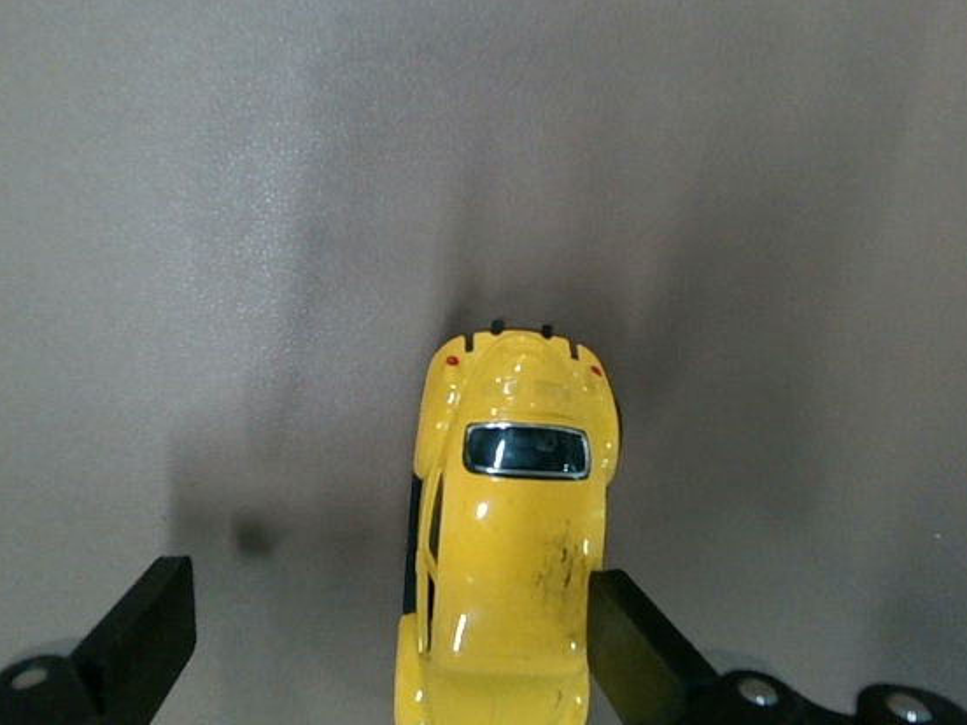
Prompt: what in-plane offset gets the end effector aligned with the yellow beetle car at (508, 556) in the wrist cam view
In inches, please.
Response: right 1.0 in / up 0.6 in

